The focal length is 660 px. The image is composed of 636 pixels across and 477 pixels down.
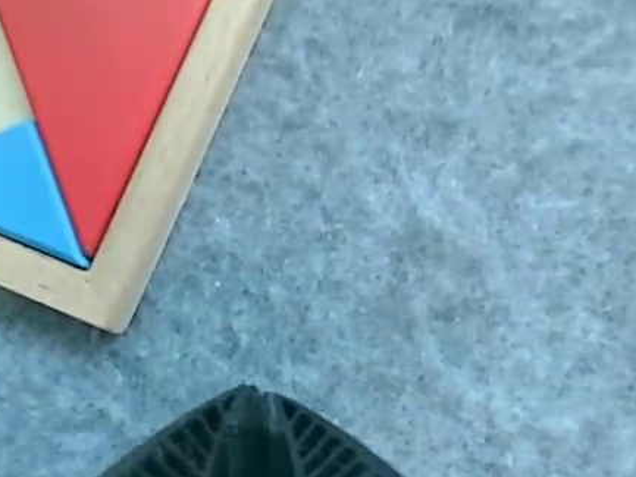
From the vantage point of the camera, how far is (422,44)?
0.149m

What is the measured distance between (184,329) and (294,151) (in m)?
0.045

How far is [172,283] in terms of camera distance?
0.459 feet

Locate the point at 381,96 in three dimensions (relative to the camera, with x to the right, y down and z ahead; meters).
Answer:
(0.014, -0.031, 0.147)

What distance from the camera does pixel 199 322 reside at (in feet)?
0.453

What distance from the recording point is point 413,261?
13.9 centimetres

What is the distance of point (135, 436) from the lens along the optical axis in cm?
13.3

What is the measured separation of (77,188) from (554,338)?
0.101m

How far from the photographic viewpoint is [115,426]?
0.134 m

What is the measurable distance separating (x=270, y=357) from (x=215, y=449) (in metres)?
0.034

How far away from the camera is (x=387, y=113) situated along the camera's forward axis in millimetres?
146

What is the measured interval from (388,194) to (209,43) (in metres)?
0.049

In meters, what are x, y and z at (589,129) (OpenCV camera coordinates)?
(0.057, -0.023, 0.143)

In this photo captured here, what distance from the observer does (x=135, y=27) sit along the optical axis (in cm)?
14.1

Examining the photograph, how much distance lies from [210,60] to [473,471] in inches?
3.91

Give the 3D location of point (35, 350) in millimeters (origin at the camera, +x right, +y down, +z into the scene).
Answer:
(-60, 24, 138)

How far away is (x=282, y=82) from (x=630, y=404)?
9.8cm

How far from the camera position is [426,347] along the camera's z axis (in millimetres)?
135
